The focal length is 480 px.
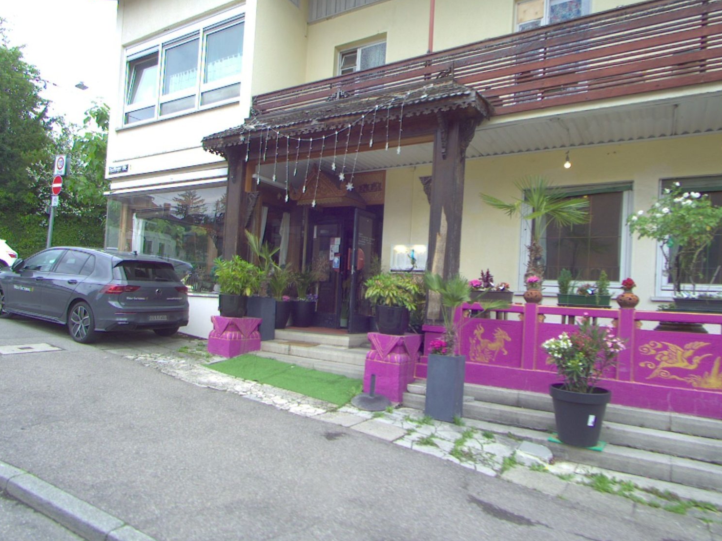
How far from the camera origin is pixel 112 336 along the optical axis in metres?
8.47

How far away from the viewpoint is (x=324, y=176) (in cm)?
859

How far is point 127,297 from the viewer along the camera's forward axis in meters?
7.44

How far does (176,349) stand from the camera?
7979 mm

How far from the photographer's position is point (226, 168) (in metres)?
9.09

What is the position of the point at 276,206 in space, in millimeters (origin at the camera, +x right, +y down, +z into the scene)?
(-1701, -1229, 9713)

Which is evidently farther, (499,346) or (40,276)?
(40,276)

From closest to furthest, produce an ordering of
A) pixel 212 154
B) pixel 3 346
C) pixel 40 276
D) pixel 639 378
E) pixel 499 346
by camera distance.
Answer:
pixel 639 378 → pixel 499 346 → pixel 3 346 → pixel 40 276 → pixel 212 154

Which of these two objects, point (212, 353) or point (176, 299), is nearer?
point (212, 353)

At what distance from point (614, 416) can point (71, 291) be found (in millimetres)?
7832

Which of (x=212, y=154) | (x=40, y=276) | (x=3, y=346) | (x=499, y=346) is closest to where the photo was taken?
(x=499, y=346)

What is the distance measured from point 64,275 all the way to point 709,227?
8.78 m

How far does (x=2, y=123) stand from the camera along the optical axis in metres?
19.1

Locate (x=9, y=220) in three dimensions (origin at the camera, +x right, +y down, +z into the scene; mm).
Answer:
(-14668, -2000, 20181)

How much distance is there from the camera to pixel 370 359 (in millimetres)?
6171

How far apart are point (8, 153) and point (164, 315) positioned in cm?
1714

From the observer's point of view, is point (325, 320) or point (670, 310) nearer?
point (670, 310)

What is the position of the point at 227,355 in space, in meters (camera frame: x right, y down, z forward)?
(-2.11, 1.30, 7.56)

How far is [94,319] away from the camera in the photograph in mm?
7375

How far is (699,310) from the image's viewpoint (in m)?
4.95

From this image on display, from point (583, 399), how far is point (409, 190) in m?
5.07

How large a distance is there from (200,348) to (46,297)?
8.60 ft

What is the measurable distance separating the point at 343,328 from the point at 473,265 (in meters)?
3.38
